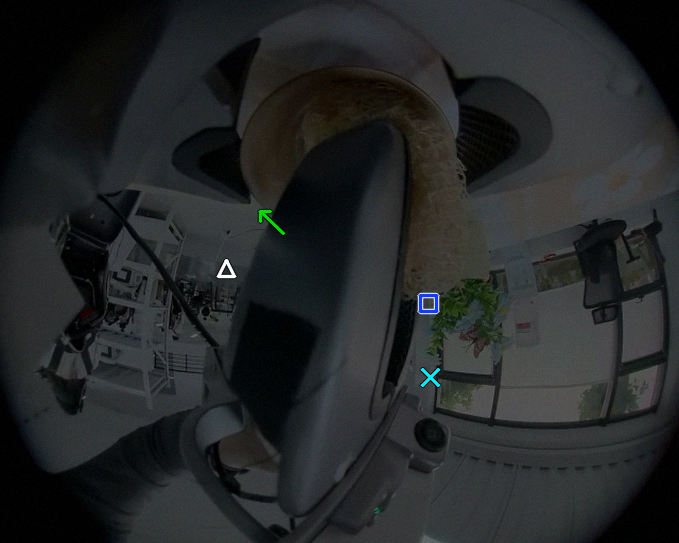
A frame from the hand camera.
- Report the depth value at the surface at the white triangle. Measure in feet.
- 6.9ft
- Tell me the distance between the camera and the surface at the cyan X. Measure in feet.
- 6.3ft
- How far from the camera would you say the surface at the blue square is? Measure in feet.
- 7.0ft
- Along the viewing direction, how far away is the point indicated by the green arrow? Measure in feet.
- 4.4ft
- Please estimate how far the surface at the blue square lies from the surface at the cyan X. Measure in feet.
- 3.6ft
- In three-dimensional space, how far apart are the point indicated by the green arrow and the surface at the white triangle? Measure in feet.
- 4.4ft
